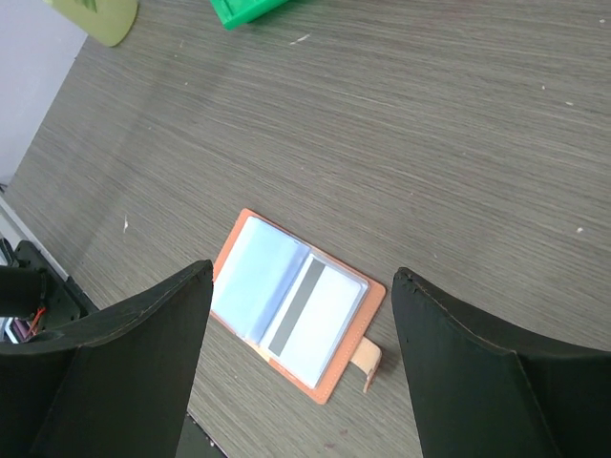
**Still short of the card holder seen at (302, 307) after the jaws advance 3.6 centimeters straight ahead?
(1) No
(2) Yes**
2

